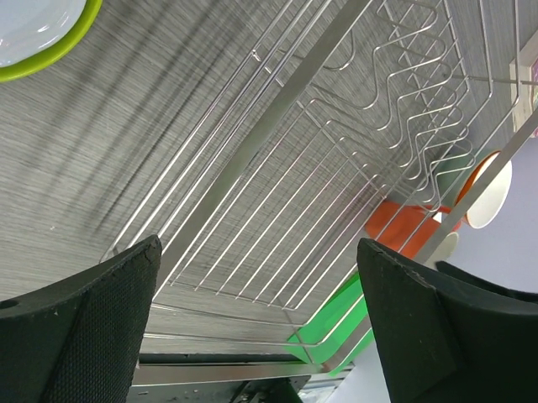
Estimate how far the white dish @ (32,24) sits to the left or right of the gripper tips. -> 110 mm left
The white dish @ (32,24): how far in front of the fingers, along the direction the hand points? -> 86 mm
